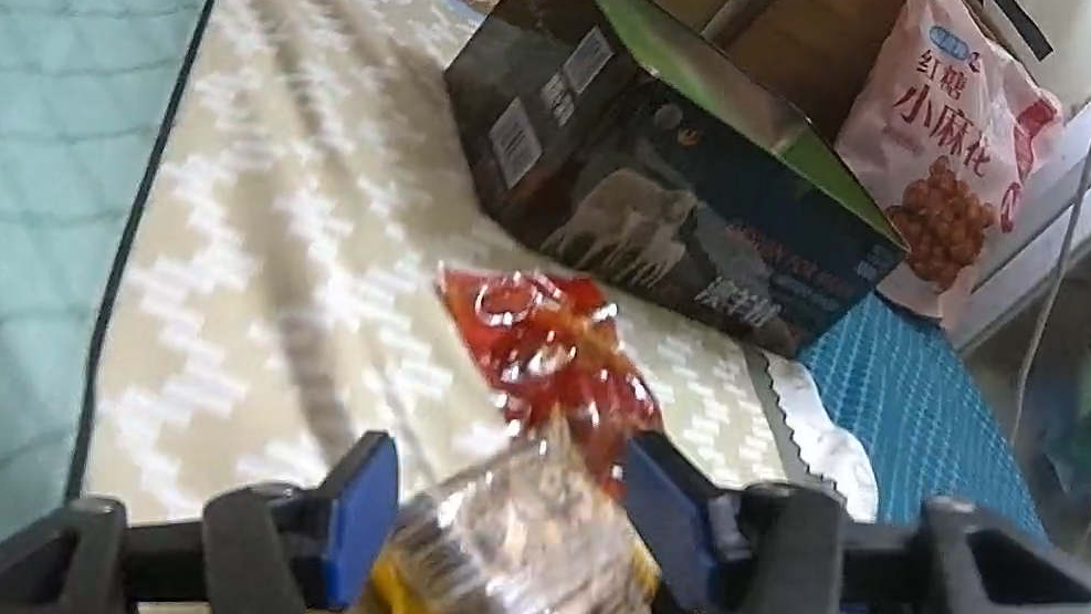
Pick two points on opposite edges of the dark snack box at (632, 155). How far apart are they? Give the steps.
Physical size ~ 21.9 cm
Endpoints: (474, 34), (840, 314)
Apparent size = sqrt((840 - 474)**2 + (314 - 34)**2) = 461 px
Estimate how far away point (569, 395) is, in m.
0.249
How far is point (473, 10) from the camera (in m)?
0.472
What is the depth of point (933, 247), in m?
0.564
